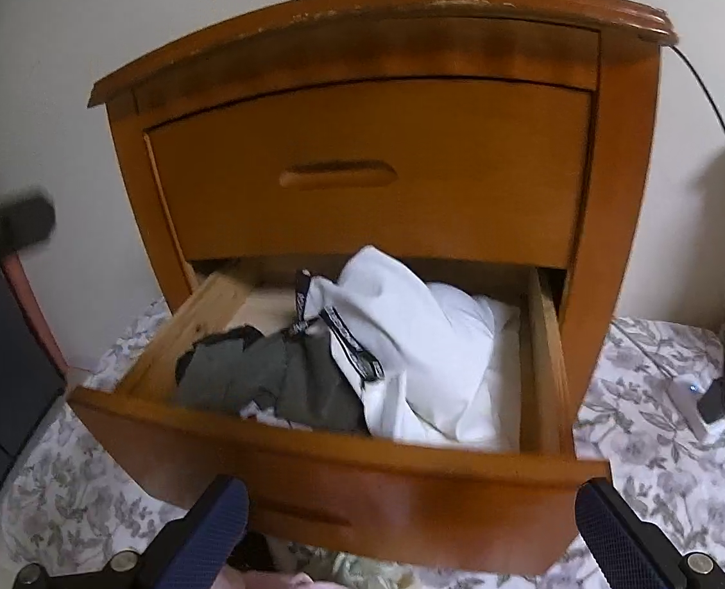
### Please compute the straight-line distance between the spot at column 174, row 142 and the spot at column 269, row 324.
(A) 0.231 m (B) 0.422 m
(A) 0.231 m

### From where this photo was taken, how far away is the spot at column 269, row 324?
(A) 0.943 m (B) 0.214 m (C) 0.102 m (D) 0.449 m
(D) 0.449 m

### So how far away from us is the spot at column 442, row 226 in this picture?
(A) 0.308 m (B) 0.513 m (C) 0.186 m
(A) 0.308 m

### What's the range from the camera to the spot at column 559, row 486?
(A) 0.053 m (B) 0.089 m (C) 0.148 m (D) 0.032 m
(C) 0.148 m

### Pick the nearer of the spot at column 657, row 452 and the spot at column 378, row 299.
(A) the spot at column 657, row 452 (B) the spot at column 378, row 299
(B) the spot at column 378, row 299

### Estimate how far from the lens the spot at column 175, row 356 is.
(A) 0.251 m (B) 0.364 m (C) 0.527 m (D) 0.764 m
(B) 0.364 m

